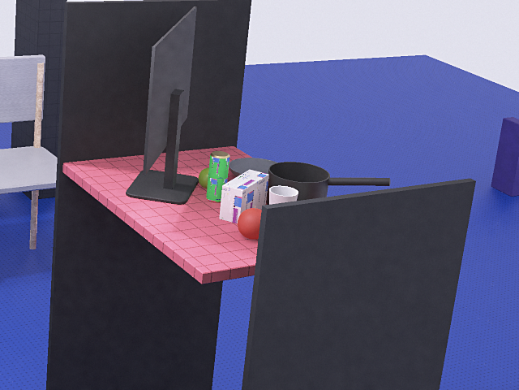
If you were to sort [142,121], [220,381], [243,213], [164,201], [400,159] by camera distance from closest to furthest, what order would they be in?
[243,213] → [164,201] → [142,121] → [220,381] → [400,159]

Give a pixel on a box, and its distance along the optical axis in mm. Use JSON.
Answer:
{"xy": [243, 194], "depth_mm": 3141}

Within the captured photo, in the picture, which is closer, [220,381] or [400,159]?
[220,381]

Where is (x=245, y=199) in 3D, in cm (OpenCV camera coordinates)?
(-3.7, 1.2, 315.9)

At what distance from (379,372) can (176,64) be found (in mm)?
994

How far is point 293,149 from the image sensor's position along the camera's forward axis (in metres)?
6.87

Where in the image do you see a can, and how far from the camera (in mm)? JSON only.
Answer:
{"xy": [217, 175], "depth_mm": 3262}

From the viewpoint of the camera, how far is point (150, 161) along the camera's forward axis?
121.93 inches

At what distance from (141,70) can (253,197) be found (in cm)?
57.3

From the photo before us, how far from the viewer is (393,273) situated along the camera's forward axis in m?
2.84

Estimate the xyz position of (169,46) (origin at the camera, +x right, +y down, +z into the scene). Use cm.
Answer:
(-23.4, -38.3, 312.1)

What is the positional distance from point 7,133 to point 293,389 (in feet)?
13.63

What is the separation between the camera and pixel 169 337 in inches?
153.71

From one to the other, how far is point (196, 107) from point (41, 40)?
6.648 ft

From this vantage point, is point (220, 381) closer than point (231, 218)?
No

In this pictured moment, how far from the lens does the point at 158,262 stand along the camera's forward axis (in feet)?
12.39

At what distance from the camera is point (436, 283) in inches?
115.60

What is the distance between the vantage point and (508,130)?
6452 mm

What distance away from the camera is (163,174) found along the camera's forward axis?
11.269 feet
